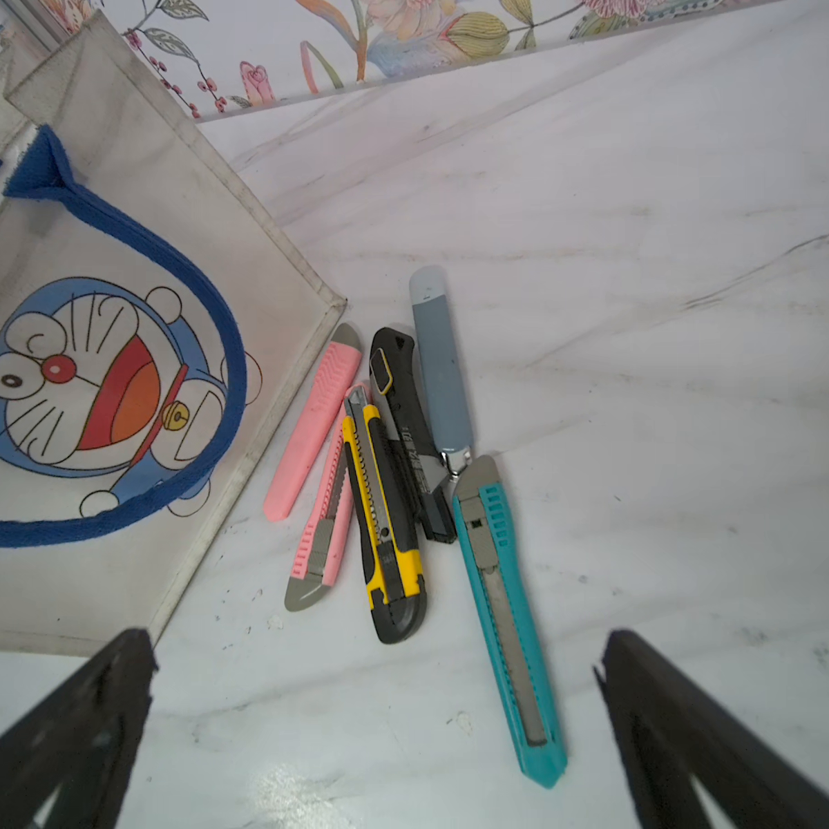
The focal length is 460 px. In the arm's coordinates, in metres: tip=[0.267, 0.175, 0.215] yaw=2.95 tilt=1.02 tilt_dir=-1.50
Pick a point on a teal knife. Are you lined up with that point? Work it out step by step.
Teal knife: at (483, 519)
Spot straight below the gripper: (515, 669)
Gap right in the picture ≈ -0.008 m
Gap up in the picture ≈ 0.075 m
Picture right, in the arm's axes = (cos(yaw), sin(yaw)) = (cos(2.95), sin(2.95)) = (-0.982, 0.190)
Picture up, in the arm's axes = (-sin(yaw), cos(yaw)) = (-0.190, -0.982)
Move = gap right × picture right + gap up × picture up = -0.008 × (-0.982, 0.190) + 0.075 × (-0.190, -0.982) = (-0.006, -0.075) m
Target = tip + move = (0.267, 0.175) + (-0.006, -0.075) = (0.261, 0.100) m
Distance to move = √((-0.006)² + (-0.075)²) = 0.075 m
Lined up (within 0.02 m)? 0.075 ≥ 0.02, so no
